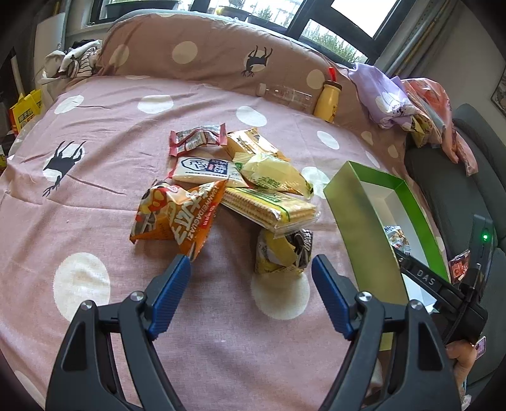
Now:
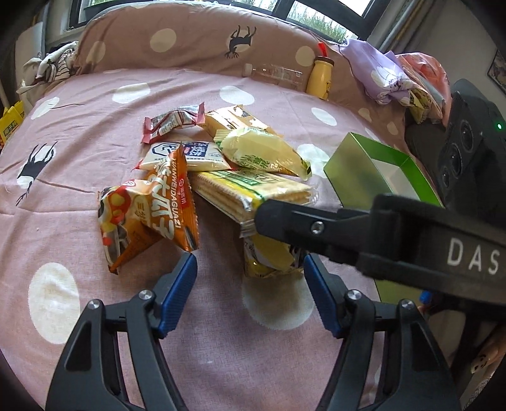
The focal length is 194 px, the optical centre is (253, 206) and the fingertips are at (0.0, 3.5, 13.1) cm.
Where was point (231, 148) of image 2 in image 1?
[252, 170]
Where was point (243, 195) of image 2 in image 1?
[274, 209]
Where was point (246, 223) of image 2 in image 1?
[275, 231]
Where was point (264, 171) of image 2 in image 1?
[276, 190]
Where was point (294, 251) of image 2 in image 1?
[297, 252]
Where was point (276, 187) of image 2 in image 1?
[293, 204]
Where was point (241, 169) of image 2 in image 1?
[258, 187]
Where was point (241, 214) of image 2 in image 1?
[270, 223]
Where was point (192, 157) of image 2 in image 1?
[216, 174]
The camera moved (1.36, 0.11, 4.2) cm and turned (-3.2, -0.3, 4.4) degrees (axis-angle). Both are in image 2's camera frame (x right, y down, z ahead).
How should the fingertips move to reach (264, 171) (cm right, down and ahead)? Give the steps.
Match in image 1: (276, 190)
Lens distortion: too large to triangulate
Estimated depth ≈ 17.9 cm
Right of the camera = (x - centre x) * depth / focal length = (264 - 253) * 17.9 / 194 = 1.0 cm
Down from the camera = (y - centre y) * depth / focal length = (171 - 206) * 17.9 / 194 = -3.2 cm
From the fingertips = (right, down, depth) - fingertips = (1.0, -3.2, 17.9) - (0.0, 3.5, 13.1) = (1.0, -6.7, 4.8) cm
Between the fingers? no
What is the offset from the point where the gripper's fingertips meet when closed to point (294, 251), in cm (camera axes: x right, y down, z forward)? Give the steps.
Match in image 1: (297, 252)
Lens distortion: too large to triangulate
Estimated depth ≈ 12.3 cm
Right of the camera ≈ 2.7 cm
Down from the camera ≈ 3.0 cm
From the fingertips = (right, down, depth) - fingertips = (2.7, 3.0, 12.3) - (0.0, 3.5, 13.1) = (2.7, -0.5, -0.8) cm
Between the fingers? maybe
